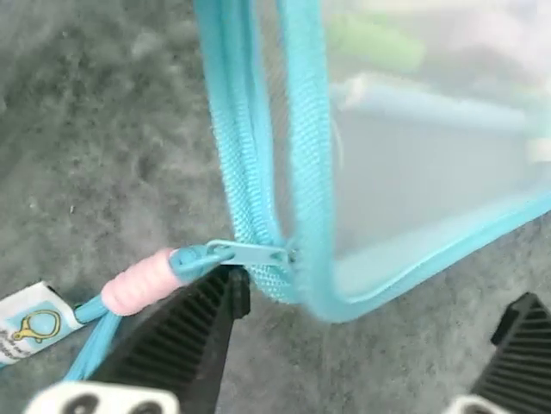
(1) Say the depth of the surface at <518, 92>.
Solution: 19.8 centimeters.
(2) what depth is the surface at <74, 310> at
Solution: 14.9 centimeters.
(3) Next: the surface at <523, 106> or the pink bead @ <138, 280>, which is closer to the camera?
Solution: The pink bead @ <138, 280>.
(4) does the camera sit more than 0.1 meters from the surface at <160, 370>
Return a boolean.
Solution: False
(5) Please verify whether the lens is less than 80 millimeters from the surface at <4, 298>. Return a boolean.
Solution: False
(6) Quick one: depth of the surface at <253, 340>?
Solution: 17.4 centimeters.
